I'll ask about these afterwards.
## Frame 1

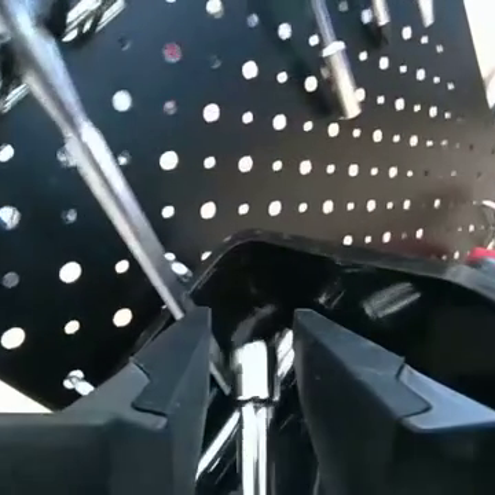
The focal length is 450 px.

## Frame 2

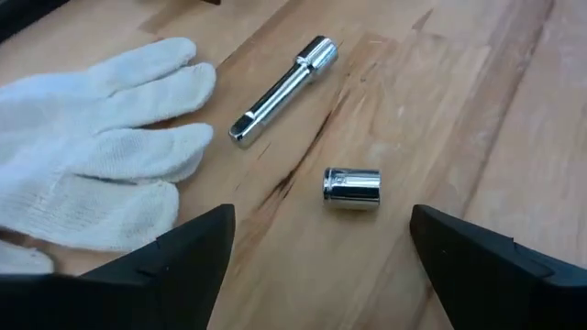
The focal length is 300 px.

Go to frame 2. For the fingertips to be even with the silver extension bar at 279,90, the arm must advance 53 mm.
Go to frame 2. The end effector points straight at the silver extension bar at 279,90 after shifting 19 mm to the left and 41 mm up.
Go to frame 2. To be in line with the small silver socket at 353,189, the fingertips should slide 11 mm to the right.
